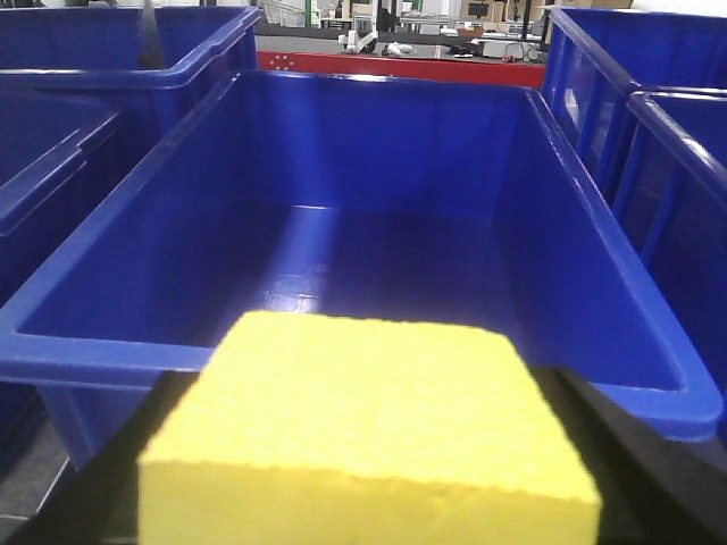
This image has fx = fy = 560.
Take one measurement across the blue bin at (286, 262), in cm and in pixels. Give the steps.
True size ≈ 36.1 cm
Endpoints: (37, 272), (632, 249)
Size in pixels = √((632 - 37)² + (272 - 249)²) = 595 px
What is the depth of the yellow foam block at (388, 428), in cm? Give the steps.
True size ≈ 5.5 cm
Endpoints: (163, 428), (561, 428)
Size in pixels = 561 - 163 = 398 px
Distance from the camera = focal length × true size / size in pixels = 560 × 5.5 / 398 = 7.7 cm
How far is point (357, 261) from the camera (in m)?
0.618
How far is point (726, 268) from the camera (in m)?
0.438
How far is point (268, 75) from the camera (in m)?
0.644
